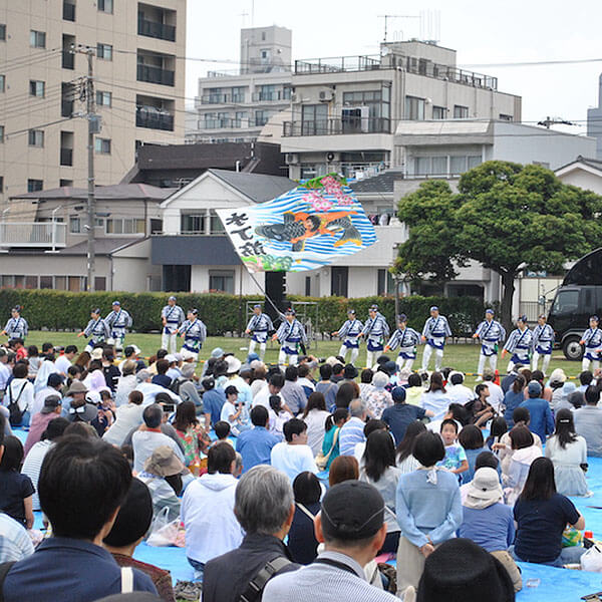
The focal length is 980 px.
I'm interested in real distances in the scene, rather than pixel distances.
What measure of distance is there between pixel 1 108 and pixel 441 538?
48.5 meters

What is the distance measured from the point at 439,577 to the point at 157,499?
20.8 ft

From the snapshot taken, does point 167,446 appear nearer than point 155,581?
No

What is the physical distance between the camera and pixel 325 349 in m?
30.7

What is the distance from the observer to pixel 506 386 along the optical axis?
16344 millimetres

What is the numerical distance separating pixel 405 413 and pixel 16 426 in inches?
269

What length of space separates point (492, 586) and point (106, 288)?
1642 inches

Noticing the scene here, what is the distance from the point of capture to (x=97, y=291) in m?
40.8

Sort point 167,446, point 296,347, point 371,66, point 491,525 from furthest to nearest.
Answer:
point 371,66, point 296,347, point 167,446, point 491,525

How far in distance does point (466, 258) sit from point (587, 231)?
417 cm

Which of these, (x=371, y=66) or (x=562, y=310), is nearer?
(x=562, y=310)

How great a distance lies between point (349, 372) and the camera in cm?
1452

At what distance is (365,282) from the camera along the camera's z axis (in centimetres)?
4250

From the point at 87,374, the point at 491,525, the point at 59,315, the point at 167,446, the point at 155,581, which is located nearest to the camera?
the point at 155,581

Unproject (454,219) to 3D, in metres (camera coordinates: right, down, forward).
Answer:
(5.06, -2.71, 32.56)

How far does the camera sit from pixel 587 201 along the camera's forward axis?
106ft

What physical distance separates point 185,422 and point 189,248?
33616 mm

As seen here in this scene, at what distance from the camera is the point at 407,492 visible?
6.93 metres

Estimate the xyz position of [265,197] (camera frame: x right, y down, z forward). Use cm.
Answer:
(-162, -473, 4478)

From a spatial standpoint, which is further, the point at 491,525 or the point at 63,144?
the point at 63,144

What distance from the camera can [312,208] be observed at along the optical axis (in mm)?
27797

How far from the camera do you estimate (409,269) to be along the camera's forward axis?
3372 centimetres

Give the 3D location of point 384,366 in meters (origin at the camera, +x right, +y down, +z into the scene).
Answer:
(1.34, 1.05, 15.77)
